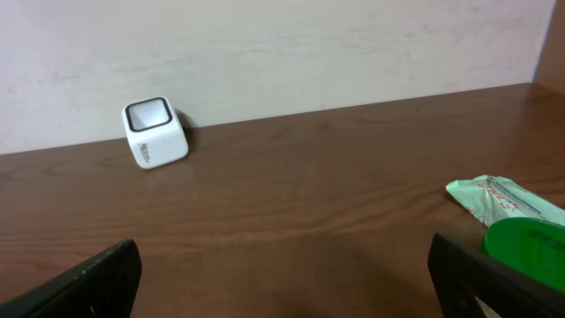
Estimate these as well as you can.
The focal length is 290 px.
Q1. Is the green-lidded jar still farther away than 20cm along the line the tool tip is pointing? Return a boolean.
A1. False

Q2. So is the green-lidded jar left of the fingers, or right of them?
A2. Should be right.

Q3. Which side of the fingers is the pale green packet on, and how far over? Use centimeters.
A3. Roughly 22.2cm to the right for the pale green packet.

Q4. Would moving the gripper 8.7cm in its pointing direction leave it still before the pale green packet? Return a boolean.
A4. True

